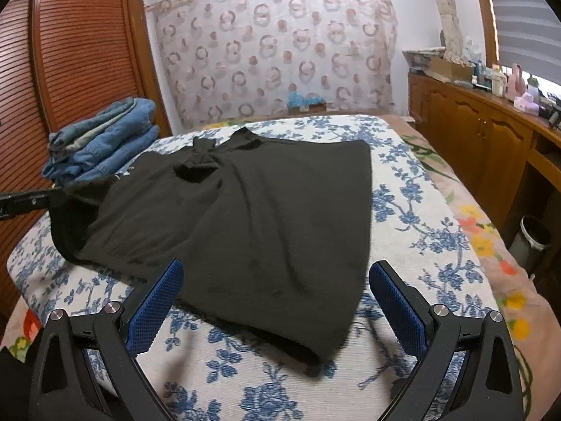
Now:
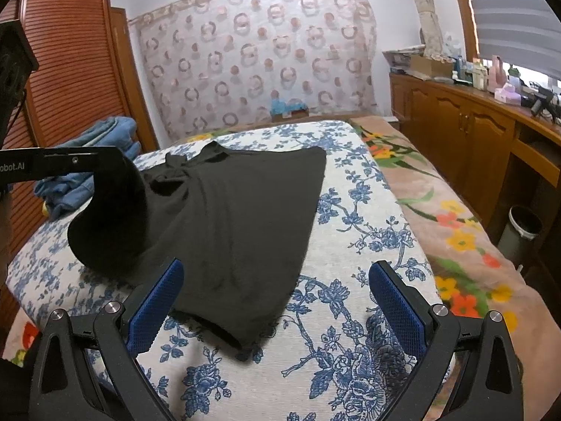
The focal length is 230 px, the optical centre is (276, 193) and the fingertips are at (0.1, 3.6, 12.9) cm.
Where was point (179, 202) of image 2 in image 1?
[213, 190]
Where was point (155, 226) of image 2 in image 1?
[185, 216]
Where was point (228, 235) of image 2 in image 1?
[278, 231]
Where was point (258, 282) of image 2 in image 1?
[322, 285]
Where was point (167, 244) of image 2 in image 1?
[203, 238]
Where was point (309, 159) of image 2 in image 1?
[354, 153]
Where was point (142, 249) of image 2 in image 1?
[172, 243]
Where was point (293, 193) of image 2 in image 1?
[344, 187]
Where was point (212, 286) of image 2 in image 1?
[269, 290]
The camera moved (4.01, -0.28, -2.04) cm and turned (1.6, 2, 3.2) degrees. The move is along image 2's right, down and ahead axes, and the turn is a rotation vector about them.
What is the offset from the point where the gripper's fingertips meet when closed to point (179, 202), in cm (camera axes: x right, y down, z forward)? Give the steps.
In image 1: (213, 190)
Lens distortion: too large to triangulate
Estimated depth ≈ 25.5 cm
Right of the camera ≈ -11.5 cm
Down from the camera ≈ 1.0 cm
From the fingertips = (right, down, depth) - fingertips = (-11.5, 1.0, 25.5) - (0.1, 3.6, 12.9) = (-11.6, -2.6, 12.6) cm
Would closing now pinch that exact spot? no
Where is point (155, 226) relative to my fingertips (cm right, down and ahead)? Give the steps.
In image 1: (185, 216)
Lens distortion: too large to triangulate
Estimated depth ≈ 22.2 cm
Right of the camera ≈ -13.1 cm
Down from the camera ≈ 3.5 cm
From the fingertips = (right, down, depth) - fingertips = (-13.1, 3.5, 22.2) - (0.1, 3.6, 12.9) = (-13.2, -0.1, 9.3) cm
Would closing now pinch that exact spot? no
